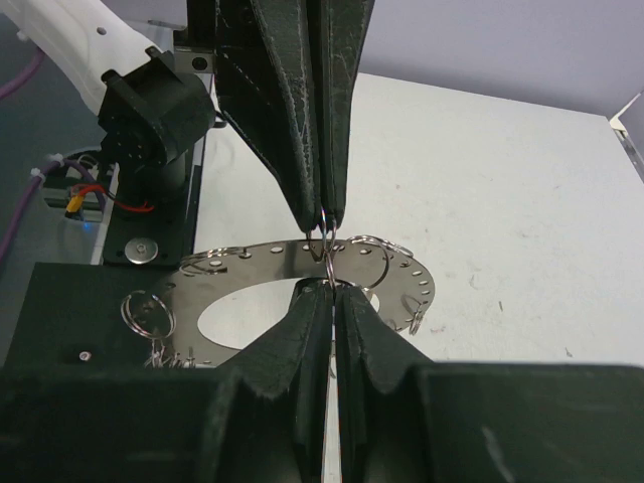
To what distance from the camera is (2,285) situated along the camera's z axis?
389 mm

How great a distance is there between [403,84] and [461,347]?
1.418 feet

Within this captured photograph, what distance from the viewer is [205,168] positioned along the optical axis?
51.1cm

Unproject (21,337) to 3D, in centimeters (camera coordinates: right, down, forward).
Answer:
(-24.7, 7.9, 36.7)

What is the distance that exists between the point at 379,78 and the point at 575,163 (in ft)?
1.137

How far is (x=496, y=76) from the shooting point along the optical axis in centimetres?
72.1

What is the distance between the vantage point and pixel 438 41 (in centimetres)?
66.2

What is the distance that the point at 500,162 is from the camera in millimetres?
644

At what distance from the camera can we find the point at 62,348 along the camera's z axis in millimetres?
370

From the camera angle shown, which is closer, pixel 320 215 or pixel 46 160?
pixel 320 215

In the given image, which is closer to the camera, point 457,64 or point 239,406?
point 239,406

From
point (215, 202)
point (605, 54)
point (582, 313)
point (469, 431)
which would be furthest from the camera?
point (605, 54)

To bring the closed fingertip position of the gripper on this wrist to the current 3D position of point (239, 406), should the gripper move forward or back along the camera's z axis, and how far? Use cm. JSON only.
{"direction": "back", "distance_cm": 10.7}

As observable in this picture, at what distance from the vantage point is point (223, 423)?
0.038 metres

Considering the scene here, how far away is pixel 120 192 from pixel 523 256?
0.483 m

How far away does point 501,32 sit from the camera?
0.651 m

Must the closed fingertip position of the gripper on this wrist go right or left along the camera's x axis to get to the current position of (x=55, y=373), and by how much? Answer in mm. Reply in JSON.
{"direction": "left", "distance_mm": 25}

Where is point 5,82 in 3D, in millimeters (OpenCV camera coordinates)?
(-359, -181, 508)

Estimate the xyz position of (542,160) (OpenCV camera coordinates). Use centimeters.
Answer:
(35.0, -12.8, 67.2)

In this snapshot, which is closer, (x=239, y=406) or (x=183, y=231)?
(x=239, y=406)

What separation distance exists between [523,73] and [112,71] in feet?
2.118

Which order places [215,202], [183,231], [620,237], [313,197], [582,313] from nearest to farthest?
[313,197] < [183,231] < [215,202] < [582,313] < [620,237]

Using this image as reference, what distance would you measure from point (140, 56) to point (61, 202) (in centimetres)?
17.2

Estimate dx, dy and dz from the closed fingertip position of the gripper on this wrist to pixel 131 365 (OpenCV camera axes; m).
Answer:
(-0.165, 0.087, 0.227)

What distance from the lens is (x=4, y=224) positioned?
41.8 centimetres

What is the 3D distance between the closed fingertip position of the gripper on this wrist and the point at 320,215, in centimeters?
2.8

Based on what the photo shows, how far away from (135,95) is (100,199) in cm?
15.0
